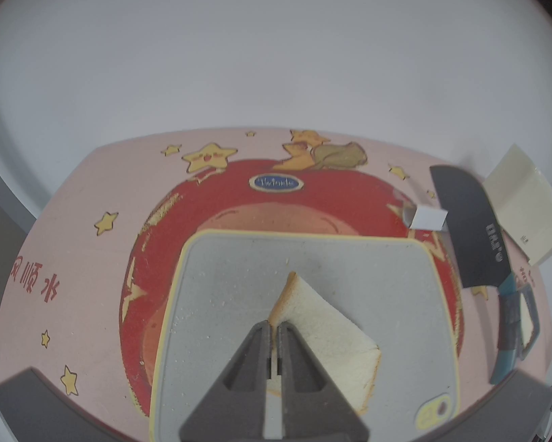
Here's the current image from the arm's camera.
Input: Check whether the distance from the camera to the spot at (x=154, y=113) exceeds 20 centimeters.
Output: yep
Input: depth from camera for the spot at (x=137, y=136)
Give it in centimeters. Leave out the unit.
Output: 31.3
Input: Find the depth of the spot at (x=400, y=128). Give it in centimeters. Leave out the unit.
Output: 36.2
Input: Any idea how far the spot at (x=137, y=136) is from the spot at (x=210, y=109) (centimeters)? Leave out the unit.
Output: 18.0
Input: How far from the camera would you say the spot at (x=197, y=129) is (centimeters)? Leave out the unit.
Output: 32.6
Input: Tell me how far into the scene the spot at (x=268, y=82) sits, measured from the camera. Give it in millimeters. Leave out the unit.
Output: 301
